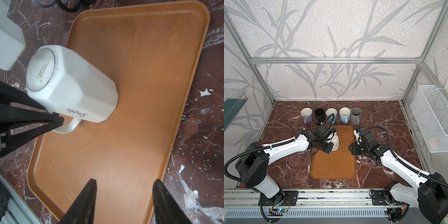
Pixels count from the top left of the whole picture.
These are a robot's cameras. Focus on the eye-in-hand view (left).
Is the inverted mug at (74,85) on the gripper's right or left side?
Left

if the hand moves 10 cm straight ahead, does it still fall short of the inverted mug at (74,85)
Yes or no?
No

